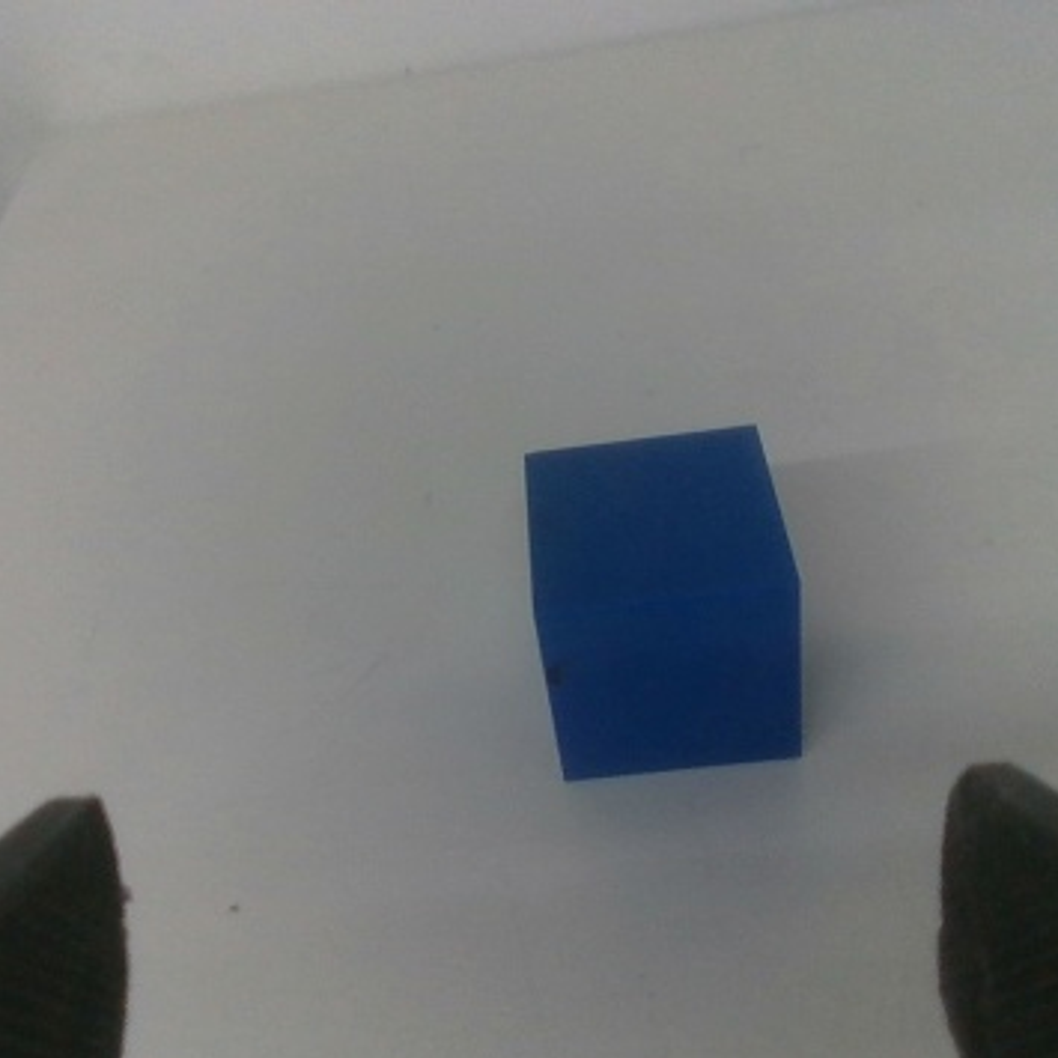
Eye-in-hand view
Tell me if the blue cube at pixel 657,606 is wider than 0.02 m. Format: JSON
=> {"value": true}
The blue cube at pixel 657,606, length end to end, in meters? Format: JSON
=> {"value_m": 0.065}
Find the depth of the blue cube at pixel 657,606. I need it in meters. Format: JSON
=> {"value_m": 0.234}
